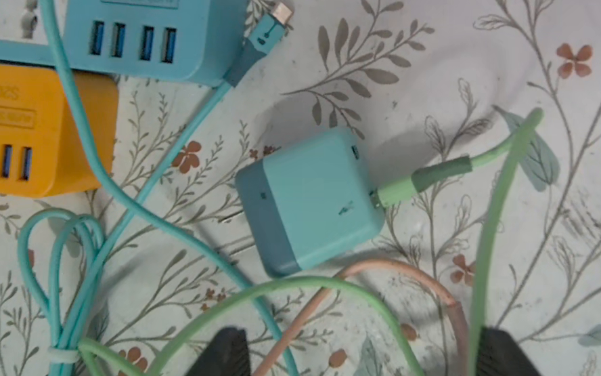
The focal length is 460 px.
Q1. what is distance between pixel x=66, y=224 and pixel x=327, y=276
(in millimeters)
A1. approx. 117mm

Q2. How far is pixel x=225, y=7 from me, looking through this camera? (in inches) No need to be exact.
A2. approx. 7in

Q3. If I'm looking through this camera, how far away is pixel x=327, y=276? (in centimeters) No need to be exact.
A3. approx. 19cm

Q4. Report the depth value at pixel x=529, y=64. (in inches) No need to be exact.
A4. approx. 6in

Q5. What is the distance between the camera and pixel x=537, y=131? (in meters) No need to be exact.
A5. approx. 0.17m

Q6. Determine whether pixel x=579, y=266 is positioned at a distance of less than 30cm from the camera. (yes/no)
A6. yes

